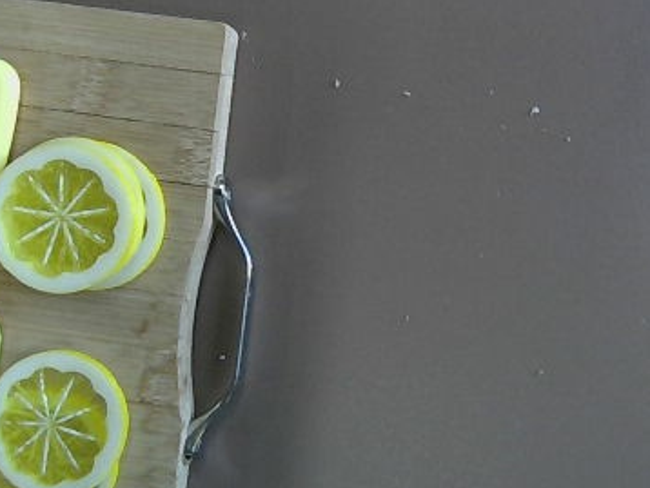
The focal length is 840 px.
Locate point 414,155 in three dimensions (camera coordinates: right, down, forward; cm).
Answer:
(3.7, -3.6, 34.0)

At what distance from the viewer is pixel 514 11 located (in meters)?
0.331

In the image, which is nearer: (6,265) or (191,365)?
(6,265)

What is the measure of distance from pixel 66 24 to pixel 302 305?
147 mm

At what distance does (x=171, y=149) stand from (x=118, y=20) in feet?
0.181

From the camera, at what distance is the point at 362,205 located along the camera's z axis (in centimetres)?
34.5

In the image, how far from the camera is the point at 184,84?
1.096 ft

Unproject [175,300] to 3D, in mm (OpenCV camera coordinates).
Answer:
(-60, 22, 343)

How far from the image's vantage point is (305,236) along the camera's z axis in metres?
0.349

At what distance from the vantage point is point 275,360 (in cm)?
35.4

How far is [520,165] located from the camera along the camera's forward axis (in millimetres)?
335

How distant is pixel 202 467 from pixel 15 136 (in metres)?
0.155

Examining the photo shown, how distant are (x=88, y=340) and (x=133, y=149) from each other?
0.079 meters

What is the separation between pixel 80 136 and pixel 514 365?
0.197 meters

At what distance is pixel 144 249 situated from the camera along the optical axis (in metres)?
0.333

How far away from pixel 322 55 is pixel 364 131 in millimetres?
36

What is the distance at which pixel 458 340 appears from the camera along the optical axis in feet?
1.126

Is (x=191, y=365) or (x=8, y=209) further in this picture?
(x=191, y=365)

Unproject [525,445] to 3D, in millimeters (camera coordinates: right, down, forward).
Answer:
(82, 83, 343)

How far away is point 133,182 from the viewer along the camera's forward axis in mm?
328
